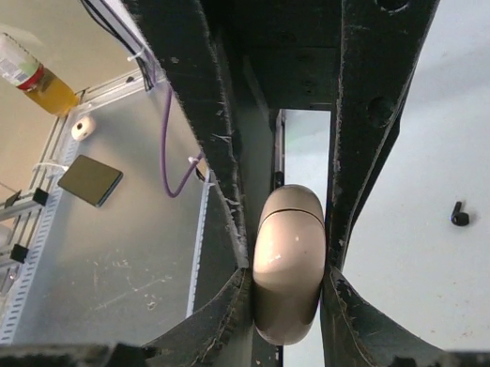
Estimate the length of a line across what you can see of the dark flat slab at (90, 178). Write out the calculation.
Physical size ~ 7.4 cm
Edge pixels: (80, 197), (99, 162)
Size in pixels = sqrt((99 - 80)**2 + (197 - 162)**2) = 40 px
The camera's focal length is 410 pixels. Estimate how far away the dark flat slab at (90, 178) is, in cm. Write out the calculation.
Distance from the camera = focal length * physical size / size in pixels = 410 * 7.4 / 40 = 75.8 cm
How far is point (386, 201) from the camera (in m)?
0.47
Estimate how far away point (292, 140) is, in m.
0.58
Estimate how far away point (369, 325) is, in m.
0.09
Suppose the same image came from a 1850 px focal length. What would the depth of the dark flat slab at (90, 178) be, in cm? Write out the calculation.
Distance from the camera = focal length * physical size / size in pixels = 1850 * 7.4 / 40 = 342.2 cm
